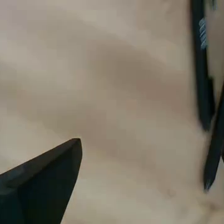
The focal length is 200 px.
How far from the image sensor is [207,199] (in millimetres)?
169

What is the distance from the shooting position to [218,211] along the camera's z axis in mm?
171

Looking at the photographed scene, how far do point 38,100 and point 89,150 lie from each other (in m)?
0.055

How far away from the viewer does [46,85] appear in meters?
0.157

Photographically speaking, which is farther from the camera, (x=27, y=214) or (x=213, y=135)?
(x=213, y=135)

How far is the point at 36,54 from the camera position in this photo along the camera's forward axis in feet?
0.498

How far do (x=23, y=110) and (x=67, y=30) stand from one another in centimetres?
6.9

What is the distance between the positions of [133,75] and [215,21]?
6.8 centimetres

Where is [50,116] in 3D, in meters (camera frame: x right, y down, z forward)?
(-0.047, 0.004, 0.163)

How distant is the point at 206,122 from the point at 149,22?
0.086 m

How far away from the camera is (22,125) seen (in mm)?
167

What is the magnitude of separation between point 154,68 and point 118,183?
0.330 feet

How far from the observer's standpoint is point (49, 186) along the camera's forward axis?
7.5cm

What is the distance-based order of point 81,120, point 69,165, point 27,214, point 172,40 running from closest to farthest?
1. point 27,214
2. point 69,165
3. point 172,40
4. point 81,120

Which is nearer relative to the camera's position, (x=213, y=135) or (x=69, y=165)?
(x=69, y=165)

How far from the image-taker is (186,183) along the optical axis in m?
0.167

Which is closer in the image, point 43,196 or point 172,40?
point 43,196

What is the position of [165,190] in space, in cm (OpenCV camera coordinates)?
(4.6, 6.8, 17.0)

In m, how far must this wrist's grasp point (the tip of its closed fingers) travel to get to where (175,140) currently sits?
0.058

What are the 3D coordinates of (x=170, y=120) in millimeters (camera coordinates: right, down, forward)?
(46, 7, 154)

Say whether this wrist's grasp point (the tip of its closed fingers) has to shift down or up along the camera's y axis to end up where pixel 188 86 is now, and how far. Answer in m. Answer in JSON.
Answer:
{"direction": "up", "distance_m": 0.038}

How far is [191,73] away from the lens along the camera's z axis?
5.63 inches

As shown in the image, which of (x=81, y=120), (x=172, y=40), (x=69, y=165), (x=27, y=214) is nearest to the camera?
(x=27, y=214)

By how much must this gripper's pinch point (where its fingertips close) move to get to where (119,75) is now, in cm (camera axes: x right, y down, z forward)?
(-1.7, -4.6, 4.2)

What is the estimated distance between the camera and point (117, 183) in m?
0.173

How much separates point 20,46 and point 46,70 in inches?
0.93

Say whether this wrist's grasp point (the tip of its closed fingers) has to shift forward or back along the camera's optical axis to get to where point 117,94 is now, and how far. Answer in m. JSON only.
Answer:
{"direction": "forward", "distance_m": 0.046}
